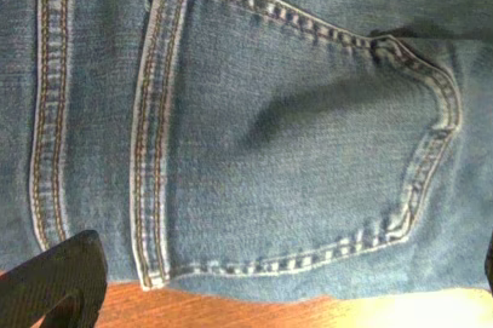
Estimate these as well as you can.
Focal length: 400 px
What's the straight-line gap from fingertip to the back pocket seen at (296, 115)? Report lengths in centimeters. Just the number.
8.2
